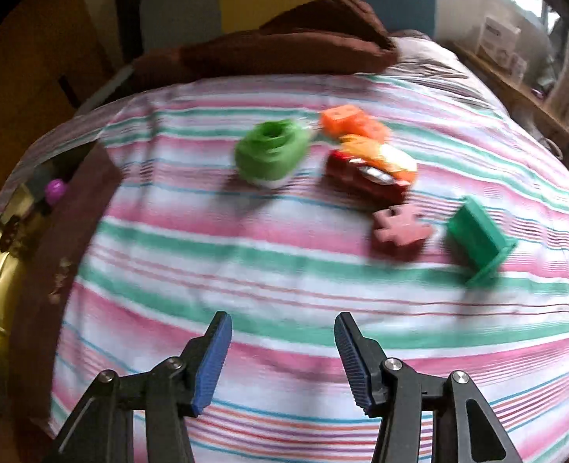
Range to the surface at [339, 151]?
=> Roughly 7.2 in.
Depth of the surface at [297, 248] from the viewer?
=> Roughly 6.4 in.
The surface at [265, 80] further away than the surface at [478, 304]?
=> Yes.
